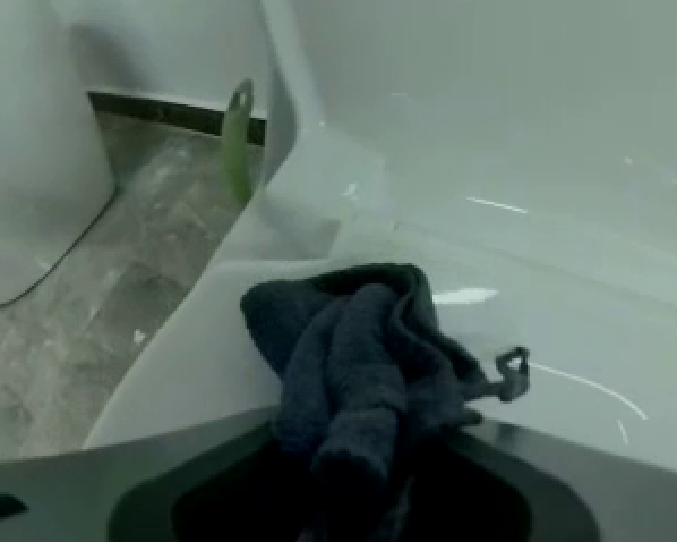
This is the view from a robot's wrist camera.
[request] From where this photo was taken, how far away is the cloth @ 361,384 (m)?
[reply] 0.089 m
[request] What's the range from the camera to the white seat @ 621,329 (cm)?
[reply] 12.5 cm
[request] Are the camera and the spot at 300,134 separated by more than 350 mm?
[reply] no
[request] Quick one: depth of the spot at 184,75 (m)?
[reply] 0.715 m
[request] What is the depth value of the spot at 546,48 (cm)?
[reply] 10.7 cm
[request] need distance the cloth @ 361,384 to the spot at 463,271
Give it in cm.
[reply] 7.8 cm
